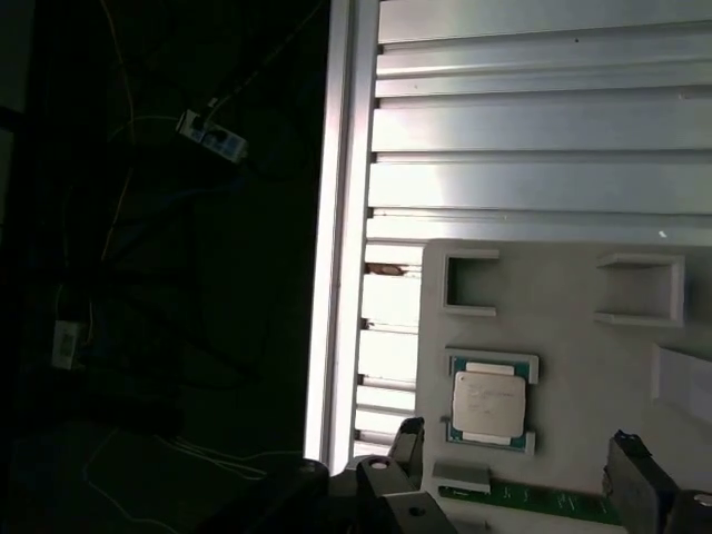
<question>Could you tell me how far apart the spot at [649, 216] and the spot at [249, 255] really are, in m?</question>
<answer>roughly 1.023 meters</answer>
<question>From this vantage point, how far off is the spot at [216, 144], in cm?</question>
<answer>roughly 122.0 centimeters</answer>
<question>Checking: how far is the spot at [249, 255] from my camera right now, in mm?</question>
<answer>roughly 1182 millimeters</answer>
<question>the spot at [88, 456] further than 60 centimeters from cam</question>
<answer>yes</answer>
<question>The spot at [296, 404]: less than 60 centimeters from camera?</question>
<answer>no</answer>
